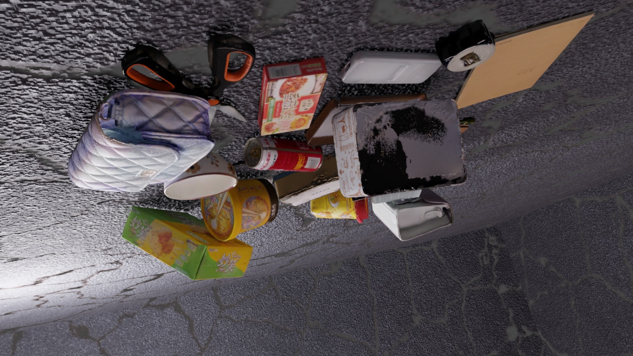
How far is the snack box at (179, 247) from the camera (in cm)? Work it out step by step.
Endpoints: (129, 214), (243, 274)
Real span ≈ 26.0 cm
Span in the image = √((243 - 129)² + (274 - 214)²) = 129 px
Focal length ≈ 450 px
Depth = focal length × real span / span in the image = 450 × 26.0 / 129 = 90.7 cm
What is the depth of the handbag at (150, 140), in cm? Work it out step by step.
Endpoints: (76, 145), (214, 144)
Real span ≈ 16.9 cm
Span in the image = √((214 - 76)² + (145 - 144)²) = 138 px
Depth = focal length × real span / span in the image = 450 × 16.9 / 138 = 55.1 cm
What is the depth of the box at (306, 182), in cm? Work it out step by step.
Endpoints: (277, 193), (337, 170)
Real span ≈ 13.4 cm
Span in the image = √((337 - 277)² + (193 - 170)²) = 64 px
Depth = focal length × real span / span in the image = 450 × 13.4 / 64 = 94.2 cm
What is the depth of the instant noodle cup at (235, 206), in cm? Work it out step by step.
Endpoints: (204, 223), (275, 190)
Real span ≈ 15.3 cm
Span in the image = √((275 - 204)² + (223 - 190)²) = 78 px
Depth = focal length × real span / span in the image = 450 × 15.3 / 78 = 88.3 cm
